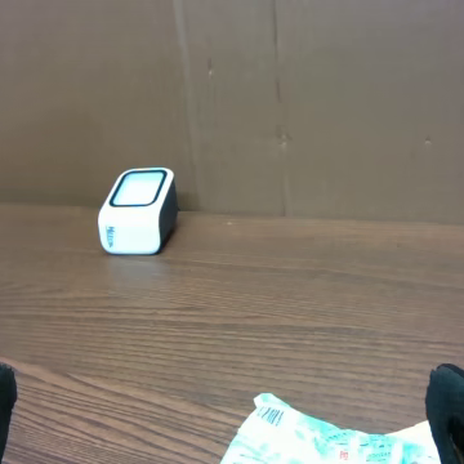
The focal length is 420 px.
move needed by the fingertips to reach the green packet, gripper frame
Right by 3.4 cm, then down by 16.2 cm, then forward by 11.8 cm.
